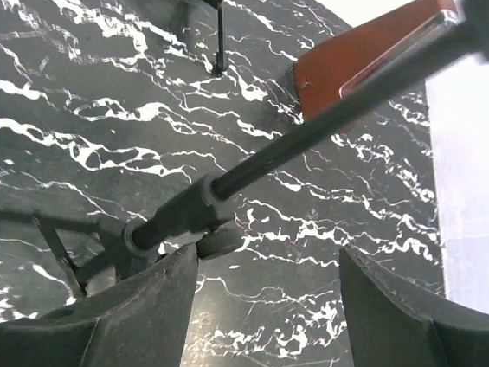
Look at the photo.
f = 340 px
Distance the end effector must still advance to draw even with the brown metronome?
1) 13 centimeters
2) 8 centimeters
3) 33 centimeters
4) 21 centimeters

3)

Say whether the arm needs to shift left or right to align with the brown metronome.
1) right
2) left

1)

